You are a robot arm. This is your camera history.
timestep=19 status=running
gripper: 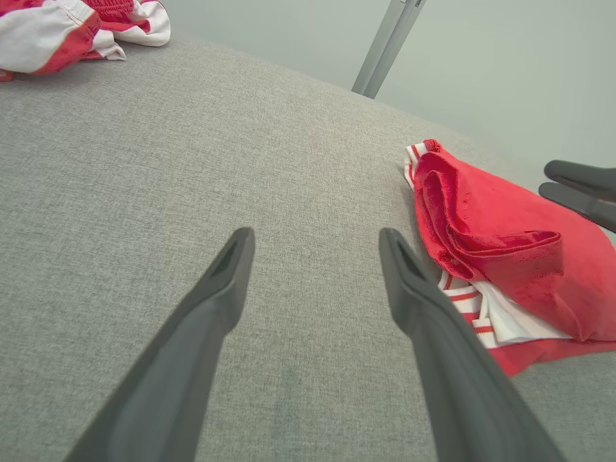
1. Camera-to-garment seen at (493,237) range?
220 mm
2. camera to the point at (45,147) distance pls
189 mm
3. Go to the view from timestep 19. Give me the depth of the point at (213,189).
212 mm
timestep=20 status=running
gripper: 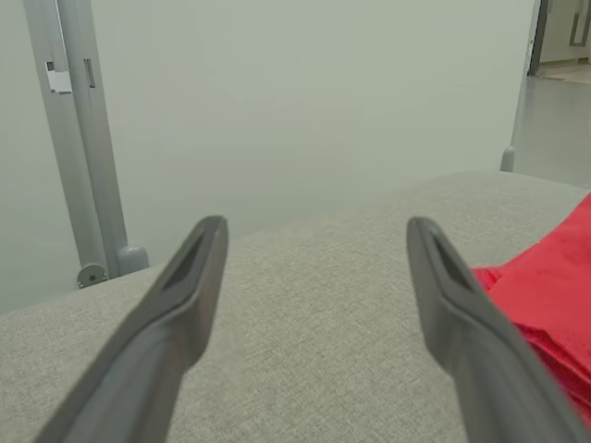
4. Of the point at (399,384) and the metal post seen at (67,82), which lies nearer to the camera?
The point at (399,384)
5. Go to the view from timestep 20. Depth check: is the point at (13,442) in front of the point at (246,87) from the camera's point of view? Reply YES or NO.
YES
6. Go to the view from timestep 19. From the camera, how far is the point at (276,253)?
198 mm
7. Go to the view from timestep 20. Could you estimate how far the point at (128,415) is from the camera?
64 mm
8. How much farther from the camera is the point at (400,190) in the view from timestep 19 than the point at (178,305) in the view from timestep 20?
203 mm
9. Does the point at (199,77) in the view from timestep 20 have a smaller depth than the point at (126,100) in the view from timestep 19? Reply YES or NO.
NO
